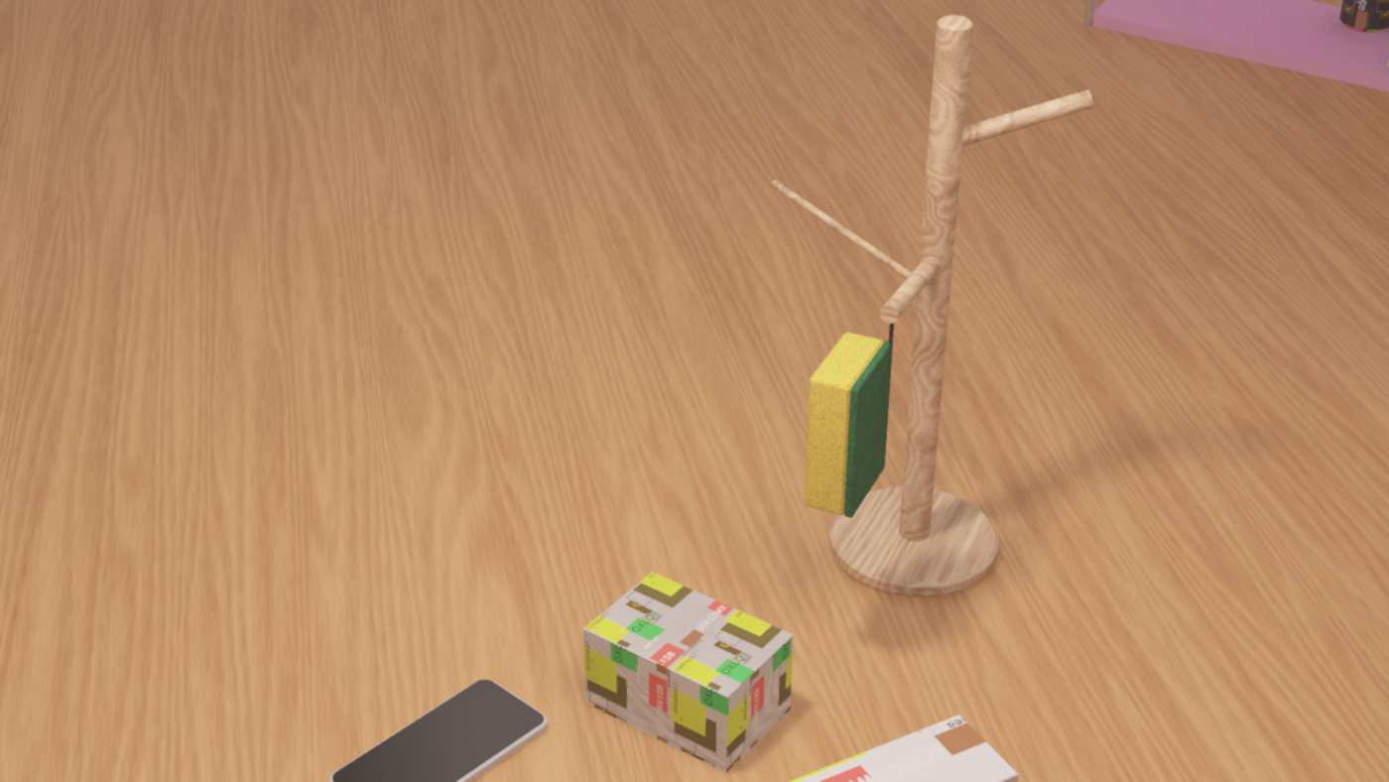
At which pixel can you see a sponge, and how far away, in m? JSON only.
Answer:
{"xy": [847, 424], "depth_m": 1.313}

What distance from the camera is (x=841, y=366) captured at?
51.89 inches

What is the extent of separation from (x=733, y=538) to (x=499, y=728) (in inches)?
11.45

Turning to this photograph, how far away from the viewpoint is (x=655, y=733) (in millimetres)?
1361

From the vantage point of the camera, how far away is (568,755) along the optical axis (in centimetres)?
134.8

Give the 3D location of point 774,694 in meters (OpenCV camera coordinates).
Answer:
(0.056, 0.213, 1.358)

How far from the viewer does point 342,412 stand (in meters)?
1.721

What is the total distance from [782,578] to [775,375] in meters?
0.303

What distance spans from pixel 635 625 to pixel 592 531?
0.222 metres

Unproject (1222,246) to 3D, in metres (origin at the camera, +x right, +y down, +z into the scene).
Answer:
(0.545, -0.149, 1.996)

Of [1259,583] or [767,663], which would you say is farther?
[1259,583]

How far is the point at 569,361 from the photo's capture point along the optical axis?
179.6 cm

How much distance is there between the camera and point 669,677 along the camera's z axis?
1.324 m

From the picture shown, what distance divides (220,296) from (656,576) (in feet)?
2.282

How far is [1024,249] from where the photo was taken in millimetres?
1988

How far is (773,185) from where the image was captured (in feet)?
5.079

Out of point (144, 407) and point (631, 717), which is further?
point (144, 407)

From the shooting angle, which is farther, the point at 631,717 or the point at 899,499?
the point at 899,499
